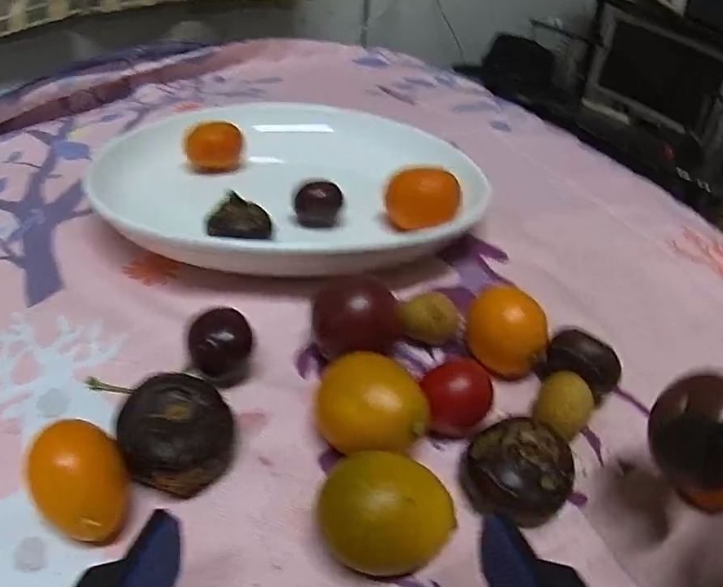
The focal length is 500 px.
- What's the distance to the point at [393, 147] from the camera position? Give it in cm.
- 39.3 cm
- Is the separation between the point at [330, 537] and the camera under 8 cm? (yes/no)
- no
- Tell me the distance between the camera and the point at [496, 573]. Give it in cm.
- 9.6 cm
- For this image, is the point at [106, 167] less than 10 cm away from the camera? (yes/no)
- no
